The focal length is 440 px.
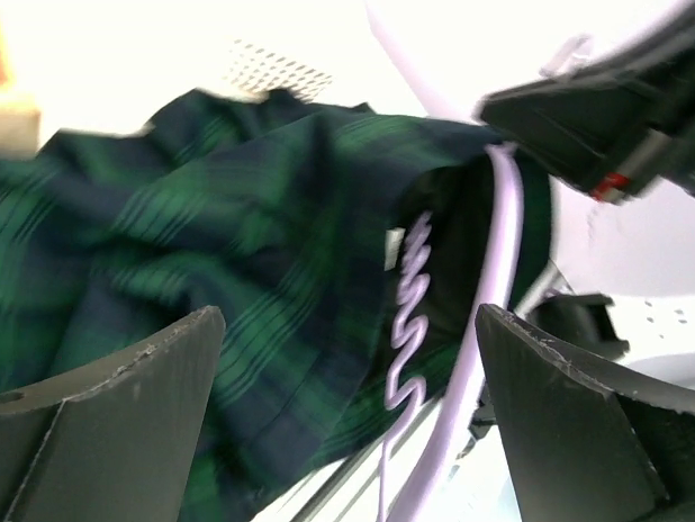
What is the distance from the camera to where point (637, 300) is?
42.6 cm

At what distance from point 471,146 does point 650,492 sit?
27.2cm

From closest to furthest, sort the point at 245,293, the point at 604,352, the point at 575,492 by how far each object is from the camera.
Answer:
the point at 575,492 < the point at 245,293 < the point at 604,352

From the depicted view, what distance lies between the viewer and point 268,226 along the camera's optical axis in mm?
347

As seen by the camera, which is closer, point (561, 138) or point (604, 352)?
point (561, 138)

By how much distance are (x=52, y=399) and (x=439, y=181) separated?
0.306 m

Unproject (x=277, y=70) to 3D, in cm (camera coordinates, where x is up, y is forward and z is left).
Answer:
(20.0, 46.2, 7.4)

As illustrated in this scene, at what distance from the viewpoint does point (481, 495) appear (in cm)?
45.0

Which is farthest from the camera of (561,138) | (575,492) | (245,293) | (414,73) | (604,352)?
(414,73)

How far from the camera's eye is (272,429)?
294 mm

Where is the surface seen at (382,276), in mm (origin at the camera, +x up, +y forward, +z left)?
(-10, 317, -25)

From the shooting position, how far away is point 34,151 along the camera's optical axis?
12.95 inches

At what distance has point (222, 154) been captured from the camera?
1.080 ft

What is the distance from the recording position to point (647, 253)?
0.667 m

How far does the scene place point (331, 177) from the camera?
338 mm

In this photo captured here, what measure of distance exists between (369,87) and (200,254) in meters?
0.496

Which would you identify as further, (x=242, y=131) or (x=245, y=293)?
(x=242, y=131)

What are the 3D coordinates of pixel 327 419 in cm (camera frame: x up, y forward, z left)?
(-11.3, 31.5, 1.4)

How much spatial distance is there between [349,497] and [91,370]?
1.076ft

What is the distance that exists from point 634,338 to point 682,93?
0.266 m

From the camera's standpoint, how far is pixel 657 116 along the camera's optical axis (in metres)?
0.224

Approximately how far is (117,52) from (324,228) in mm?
275

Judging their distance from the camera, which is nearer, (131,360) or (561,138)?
(131,360)
